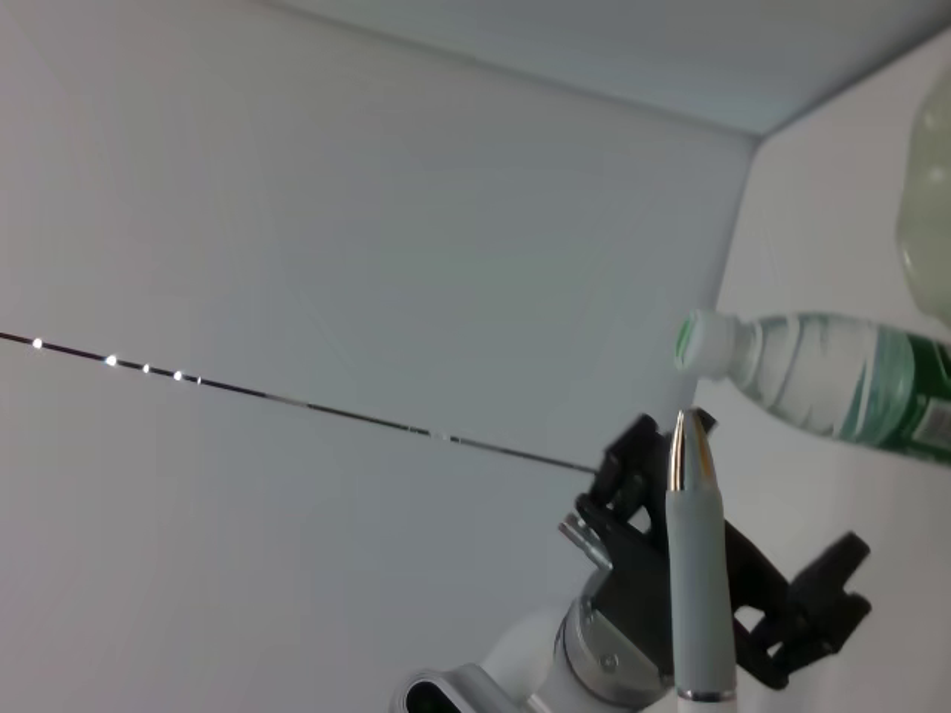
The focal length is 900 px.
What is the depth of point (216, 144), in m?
0.840
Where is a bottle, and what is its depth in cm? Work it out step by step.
Pixel: (850, 379)
Opposite edges: (807, 431), (833, 315)
Size in the image = sqrt((833 - 807)^2 + (431 - 315)^2) = 119 px
Physical size ≈ 5.5 cm
Distance from the camera = focal length * physical size / size in the image = 900 * 5.5 / 119 = 41.6 cm
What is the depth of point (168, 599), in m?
0.850
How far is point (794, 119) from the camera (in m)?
0.823
